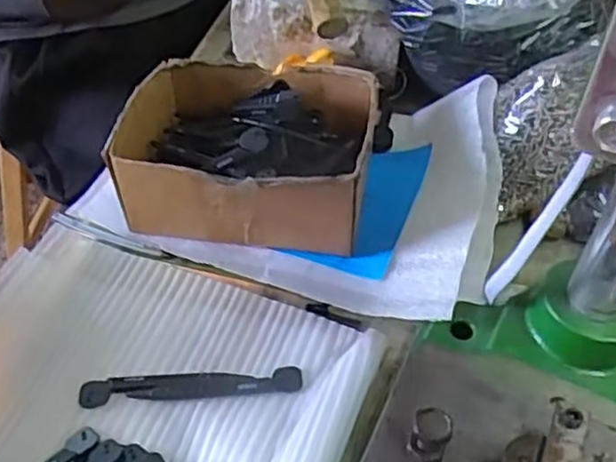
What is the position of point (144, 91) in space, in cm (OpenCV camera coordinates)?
(-11.1, -9.5, 47.3)

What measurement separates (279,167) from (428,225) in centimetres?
10.3

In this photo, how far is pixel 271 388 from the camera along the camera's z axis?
15.64 inches

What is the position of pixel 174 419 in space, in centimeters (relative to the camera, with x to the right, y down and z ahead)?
(-7.4, 10.5, 38.7)

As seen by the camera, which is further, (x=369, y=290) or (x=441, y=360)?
(x=369, y=290)

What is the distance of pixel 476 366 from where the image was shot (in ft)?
1.22

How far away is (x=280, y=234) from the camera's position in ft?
1.48

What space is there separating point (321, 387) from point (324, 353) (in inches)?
1.06

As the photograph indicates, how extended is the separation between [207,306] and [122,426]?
3.68 inches

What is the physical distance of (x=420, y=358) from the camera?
37.2cm

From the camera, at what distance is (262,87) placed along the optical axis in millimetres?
506

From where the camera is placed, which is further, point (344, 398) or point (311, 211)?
point (311, 211)

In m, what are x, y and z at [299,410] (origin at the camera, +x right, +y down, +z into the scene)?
(-0.005, 0.099, 0.384)

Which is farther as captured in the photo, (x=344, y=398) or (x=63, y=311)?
(x=63, y=311)

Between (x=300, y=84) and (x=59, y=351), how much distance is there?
0.24m

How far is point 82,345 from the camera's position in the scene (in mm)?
411

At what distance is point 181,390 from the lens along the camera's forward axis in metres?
0.40

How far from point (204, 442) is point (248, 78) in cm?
25.9

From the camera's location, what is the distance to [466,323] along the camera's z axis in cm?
40.7

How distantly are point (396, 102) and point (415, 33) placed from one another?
7.7 centimetres

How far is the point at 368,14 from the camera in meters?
0.54
